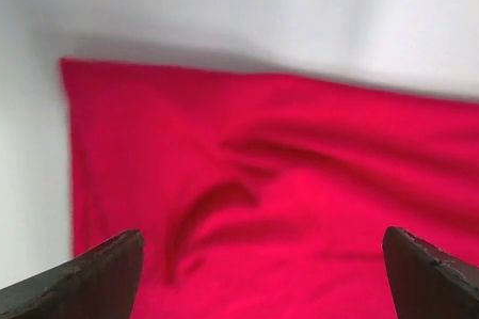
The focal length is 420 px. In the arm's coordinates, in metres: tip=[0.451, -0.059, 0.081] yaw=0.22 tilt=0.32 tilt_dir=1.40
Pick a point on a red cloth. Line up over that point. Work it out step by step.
Red cloth: pixel (261, 184)
Going straight down, the gripper lands at: (240, 140)
Offset right in the picture ≈ 0.010 m
Offset up in the picture ≈ -0.026 m
Picture right, in the arm's axes = (cos(yaw), sin(yaw)) = (cos(0.22), sin(0.22)) = (0.976, 0.218)
Picture up, in the arm's axes = (-sin(yaw), cos(yaw)) = (-0.218, 0.976)
Move = offset right × picture right + offset up × picture up = 0.010 × (0.976, 0.218) + (-0.026) × (-0.218, 0.976) = (0.015, -0.023) m
Goal = tip + move = (0.451, -0.059) + (0.015, -0.023) = (0.466, -0.082) m
Distance to move = √(0.015² + (-0.023)²) = 0.027 m
Lined up to begin with (within 0.02 m)? 0.027 ≥ 0.02, so no
